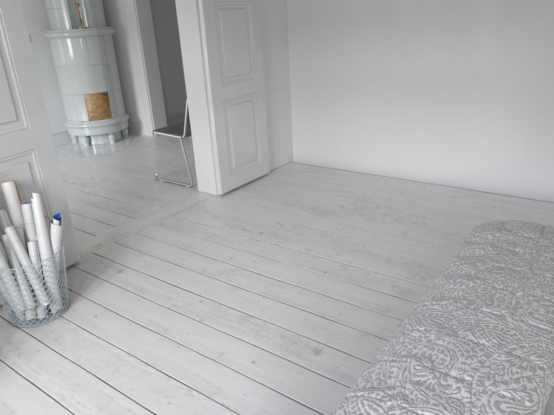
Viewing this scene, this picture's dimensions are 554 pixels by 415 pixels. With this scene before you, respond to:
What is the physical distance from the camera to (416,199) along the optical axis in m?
3.70

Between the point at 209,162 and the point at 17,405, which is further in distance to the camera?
the point at 209,162

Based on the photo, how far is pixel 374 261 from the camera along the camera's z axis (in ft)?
9.25

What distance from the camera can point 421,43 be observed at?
3.73m

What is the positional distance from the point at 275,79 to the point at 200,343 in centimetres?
284

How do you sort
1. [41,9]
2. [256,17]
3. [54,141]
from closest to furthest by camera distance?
[256,17] → [41,9] → [54,141]

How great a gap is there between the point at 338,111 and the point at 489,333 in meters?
3.36

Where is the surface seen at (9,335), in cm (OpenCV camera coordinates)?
(-130, 63, 234)

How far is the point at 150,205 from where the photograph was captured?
388cm

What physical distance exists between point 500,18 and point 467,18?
0.73 ft

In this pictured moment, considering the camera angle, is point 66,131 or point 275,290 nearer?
point 275,290

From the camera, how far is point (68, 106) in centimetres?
571

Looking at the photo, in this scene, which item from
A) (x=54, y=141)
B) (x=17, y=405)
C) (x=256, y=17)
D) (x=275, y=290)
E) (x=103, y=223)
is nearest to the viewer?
(x=17, y=405)

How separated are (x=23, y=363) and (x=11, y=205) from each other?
0.80 m

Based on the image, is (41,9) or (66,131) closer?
(41,9)

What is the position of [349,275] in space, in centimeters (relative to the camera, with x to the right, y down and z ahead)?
(41, 39, 270)

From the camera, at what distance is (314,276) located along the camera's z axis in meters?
2.70

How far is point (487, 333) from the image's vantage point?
121 cm

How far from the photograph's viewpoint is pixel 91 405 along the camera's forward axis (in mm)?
1878

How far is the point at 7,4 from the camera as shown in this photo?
7.83ft

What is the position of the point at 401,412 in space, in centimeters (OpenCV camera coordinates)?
(26, 43, 101)

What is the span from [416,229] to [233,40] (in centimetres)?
200

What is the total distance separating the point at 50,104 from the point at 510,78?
5029mm
